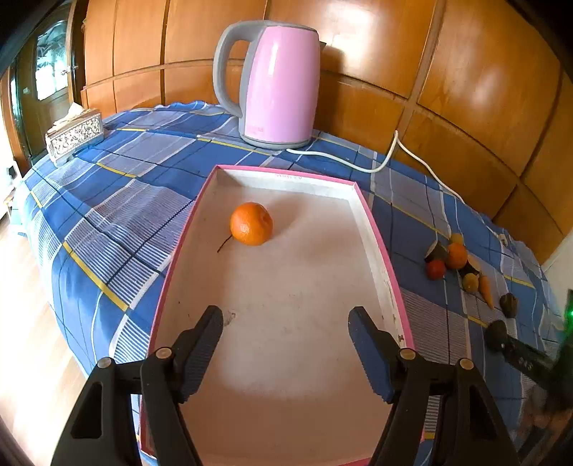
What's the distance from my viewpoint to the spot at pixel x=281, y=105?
12.2 inches
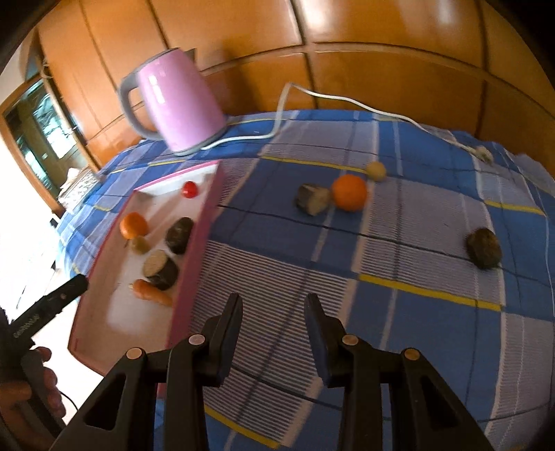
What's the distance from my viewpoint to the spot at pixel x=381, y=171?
9.0 inches
